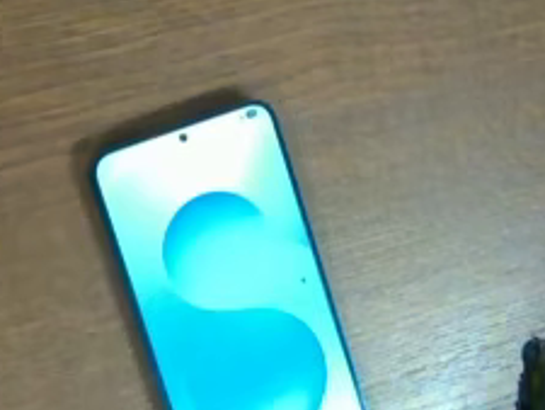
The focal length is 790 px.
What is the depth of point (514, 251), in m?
0.341
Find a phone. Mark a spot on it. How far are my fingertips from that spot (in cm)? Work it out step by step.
Where the fingertips would meet: at (151, 389), depth ≈ 9.5 cm
Phone: at (197, 185), depth ≈ 29.7 cm
Forward = object depth − fingertip depth = 29.7 − 9.5 = 20.2 cm
Right of the fingertips ≈ 1.5 cm
Down from the fingertips ≈ -0.6 cm
Total distance = √(forward² + right² + down²) = √(20.2² + 1.5² + (-0.6)²) = 20.3 cm
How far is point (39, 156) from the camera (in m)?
0.294
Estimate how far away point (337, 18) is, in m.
0.325
